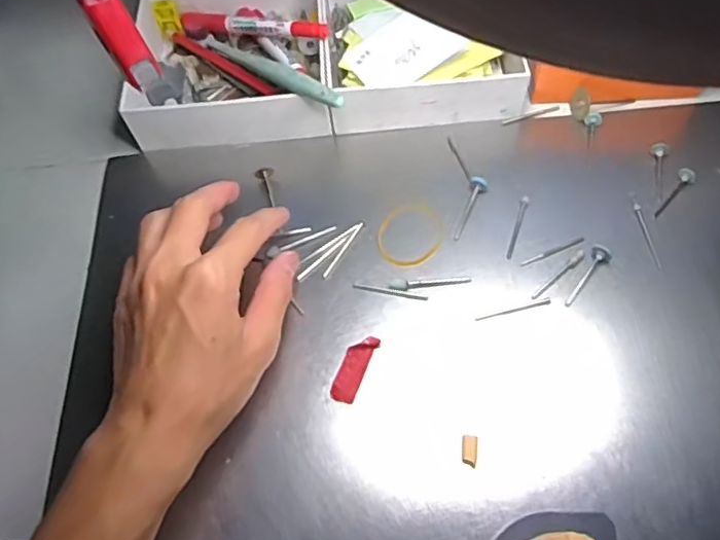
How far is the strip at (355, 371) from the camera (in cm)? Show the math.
Edge pixels: (370, 336), (339, 403)
Actual span ≈ 3.9 cm
Apparent span = √((370 − 339)² + (403 − 336)²) = 74 px
Focal length ≈ 620 px
Distance = focal length × actual span ÷ apparent span = 620 × 3.9 ÷ 74 = 32.7 cm
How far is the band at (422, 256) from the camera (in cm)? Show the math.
Edge pixels: (376, 236), (444, 236)
Actual span ≈ 4.1 cm
Apparent span = 444 − 376 = 68 px
Distance = focal length × actual span ÷ apparent span = 620 × 4.1 ÷ 68 = 37.4 cm
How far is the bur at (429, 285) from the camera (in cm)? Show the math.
Edge pixels: (388, 286), (471, 282)
Actual span ≈ 4.8 cm
Apparent span = √((471 − 388)² + (286 − 282)²) = 83 px
Distance = focal length × actual span ÷ apparent span = 620 × 4.8 ÷ 83 = 35.9 cm
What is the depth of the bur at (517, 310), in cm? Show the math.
Edge pixels: (474, 320), (550, 299)
Actual span ≈ 4.4 cm
Apparent span = √((550 − 474)² + (320 − 299)²) = 79 px
Distance = focal length × actual span ÷ apparent span = 620 × 4.4 ÷ 79 = 34.5 cm
